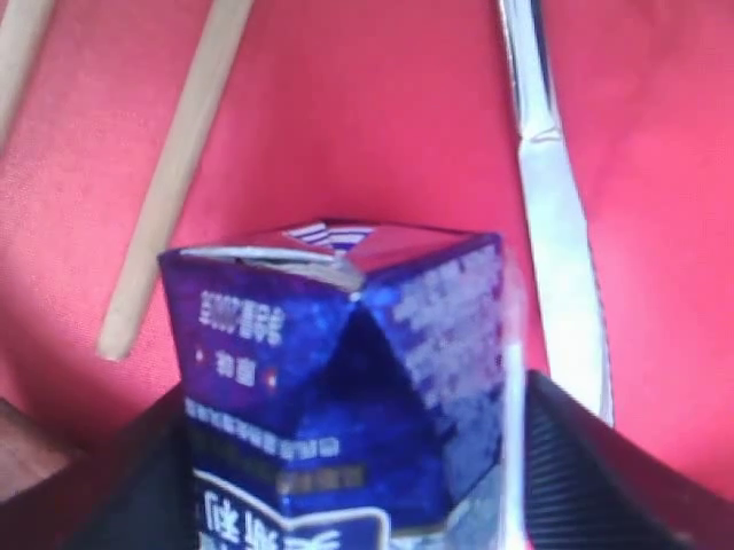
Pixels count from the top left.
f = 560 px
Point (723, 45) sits 0.138 meters from the camera.
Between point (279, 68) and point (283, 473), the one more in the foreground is point (283, 473).
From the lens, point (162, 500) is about 0.076 meters away.
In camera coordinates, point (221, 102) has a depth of 0.113 meters.
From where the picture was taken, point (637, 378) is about 0.152 meters away.
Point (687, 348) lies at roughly 0.154 meters from the camera.
